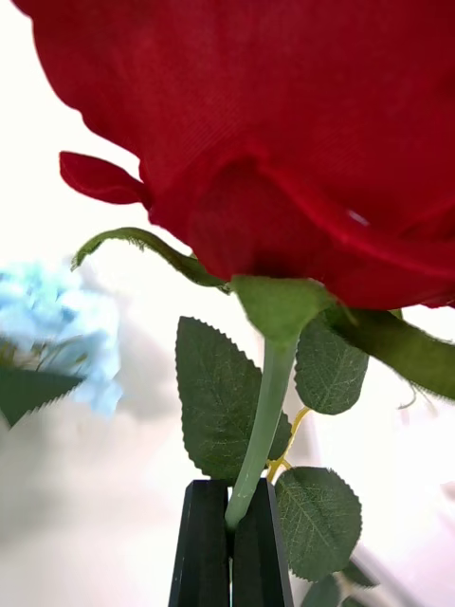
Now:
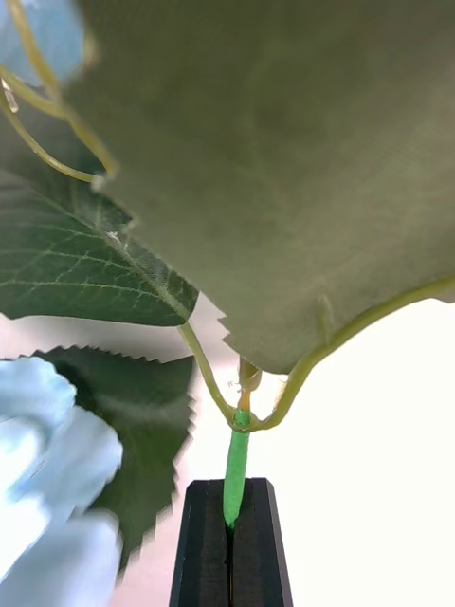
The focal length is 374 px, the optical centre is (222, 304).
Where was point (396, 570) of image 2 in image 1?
[125, 475]
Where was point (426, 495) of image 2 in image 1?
[130, 435]
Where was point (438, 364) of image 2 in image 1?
[121, 371]
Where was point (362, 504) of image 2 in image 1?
[101, 442]
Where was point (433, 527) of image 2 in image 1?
[137, 451]
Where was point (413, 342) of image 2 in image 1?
[108, 363]
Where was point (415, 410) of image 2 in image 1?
[116, 393]
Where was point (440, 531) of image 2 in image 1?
[141, 453]
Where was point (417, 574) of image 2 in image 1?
[135, 476]
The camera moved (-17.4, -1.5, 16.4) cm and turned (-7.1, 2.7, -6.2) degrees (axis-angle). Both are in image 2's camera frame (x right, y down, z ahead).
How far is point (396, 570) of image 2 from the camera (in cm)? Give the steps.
Match in image 1: (125, 475)
Lens distortion: small
Corrected for the turn = (125, 475) rotated by (7.1, -2.7, 6.2) degrees = (96, 412)
Shift in x = 96 - 396 = -300 px
Pixels from centre = 96 - 222 = -126 px
Depth = (focal length * move right - pixels from centre * move ahead) / shift = (374 * (-17.4) - (-126) * 16.4) / (-300) = (-6507.6 - (-2066.4)) / (-300) = -4441.2 / (-300) = 14.8 cm
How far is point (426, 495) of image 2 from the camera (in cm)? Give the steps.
Match in image 1: (130, 435)
Lens distortion: small
Corrected for the turn = (130, 435) rotated by (7.1, -2.7, 6.2) degrees = (104, 375)
Shift in x = 104 - 426 = -322 px
Pixels from centre = 104 - 222 = -118 px
Depth = (focal length * move right - pixels from centre * move ahead) / shift = (374 * (-17.4) - (-118) * 16.4) / (-322) = (-6507.6 - (-1935.2)) / (-322) = -4572.4 / (-322) = 14.2 cm
